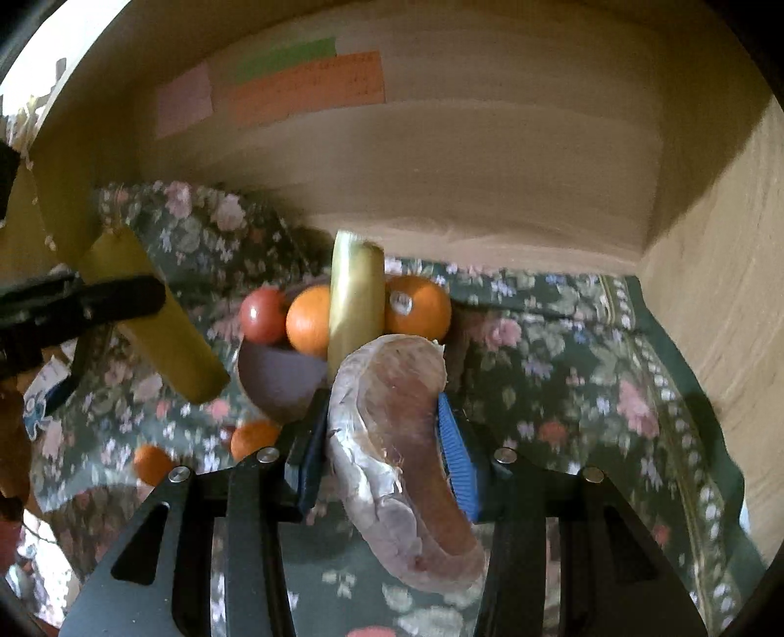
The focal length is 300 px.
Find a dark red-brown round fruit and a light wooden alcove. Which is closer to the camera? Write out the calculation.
Dark red-brown round fruit: pixel (262, 312), depth: about 23.9 cm
Light wooden alcove: pixel (597, 135), depth: about 20.5 cm
Comparison: 20.5 < 23.9
Closer to the camera: light wooden alcove
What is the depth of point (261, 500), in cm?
5.9
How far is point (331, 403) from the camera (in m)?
0.103
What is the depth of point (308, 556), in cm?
13.1
